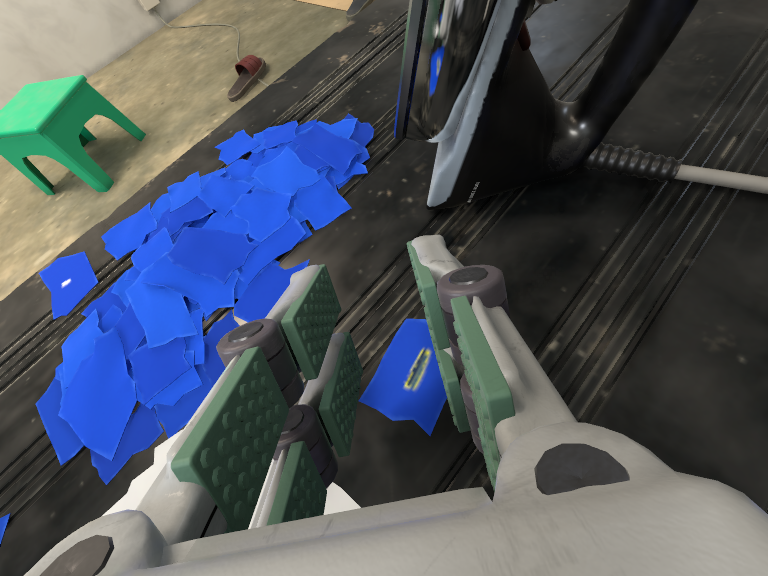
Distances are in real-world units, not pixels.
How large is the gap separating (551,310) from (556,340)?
15 mm

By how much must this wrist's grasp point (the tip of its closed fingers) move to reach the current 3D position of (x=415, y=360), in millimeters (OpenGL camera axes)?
(15, -19, -46)

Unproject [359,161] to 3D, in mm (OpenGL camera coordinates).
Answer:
(-17, 88, -253)

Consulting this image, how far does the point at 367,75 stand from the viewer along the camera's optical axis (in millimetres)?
305

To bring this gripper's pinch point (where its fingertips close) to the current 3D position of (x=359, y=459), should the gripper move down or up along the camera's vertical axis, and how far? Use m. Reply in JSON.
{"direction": "down", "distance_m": 0.060}

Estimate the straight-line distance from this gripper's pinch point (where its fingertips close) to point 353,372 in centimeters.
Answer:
2.4

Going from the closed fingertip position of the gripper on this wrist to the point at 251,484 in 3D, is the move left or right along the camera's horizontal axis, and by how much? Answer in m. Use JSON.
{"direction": "left", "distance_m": 0.025}

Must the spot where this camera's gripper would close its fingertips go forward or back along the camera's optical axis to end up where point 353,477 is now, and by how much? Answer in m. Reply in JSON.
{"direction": "forward", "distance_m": 0.028}

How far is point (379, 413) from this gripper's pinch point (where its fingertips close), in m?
0.057

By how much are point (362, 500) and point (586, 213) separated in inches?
7.07

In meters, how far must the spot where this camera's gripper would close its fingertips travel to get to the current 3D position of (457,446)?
0.065

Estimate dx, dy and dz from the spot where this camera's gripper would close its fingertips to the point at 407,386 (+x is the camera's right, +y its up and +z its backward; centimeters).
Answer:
(1.1, -3.0, -4.1)

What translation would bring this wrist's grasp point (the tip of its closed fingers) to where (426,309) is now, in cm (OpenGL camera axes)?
(1.2, 1.0, 3.2)

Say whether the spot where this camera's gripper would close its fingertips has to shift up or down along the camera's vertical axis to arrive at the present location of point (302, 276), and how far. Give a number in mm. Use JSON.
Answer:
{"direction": "up", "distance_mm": 20}

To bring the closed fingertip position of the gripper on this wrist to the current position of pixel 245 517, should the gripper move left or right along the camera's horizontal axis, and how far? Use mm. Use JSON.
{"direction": "left", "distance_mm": 24}

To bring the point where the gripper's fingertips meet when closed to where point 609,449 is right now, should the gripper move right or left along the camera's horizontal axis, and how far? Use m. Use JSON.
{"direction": "right", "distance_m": 0.023}

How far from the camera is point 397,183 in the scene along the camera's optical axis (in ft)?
0.775

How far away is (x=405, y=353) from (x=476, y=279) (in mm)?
101

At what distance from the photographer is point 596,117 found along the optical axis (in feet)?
0.585

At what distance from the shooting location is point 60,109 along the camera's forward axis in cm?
124.1
